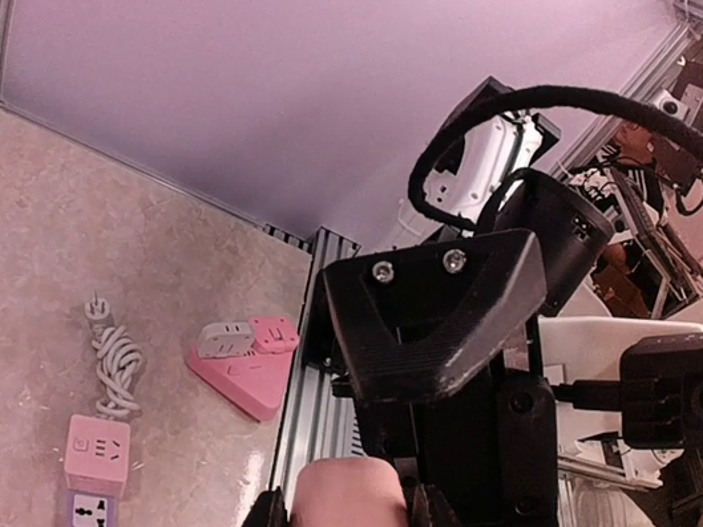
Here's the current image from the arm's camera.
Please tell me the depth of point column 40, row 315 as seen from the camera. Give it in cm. 49.0 cm
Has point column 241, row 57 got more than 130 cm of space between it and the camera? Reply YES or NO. NO
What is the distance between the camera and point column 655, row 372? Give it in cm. 12.2 cm
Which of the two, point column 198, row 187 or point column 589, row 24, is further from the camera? Point column 198, row 187
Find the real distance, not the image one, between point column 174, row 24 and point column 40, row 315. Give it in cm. 48.1 cm
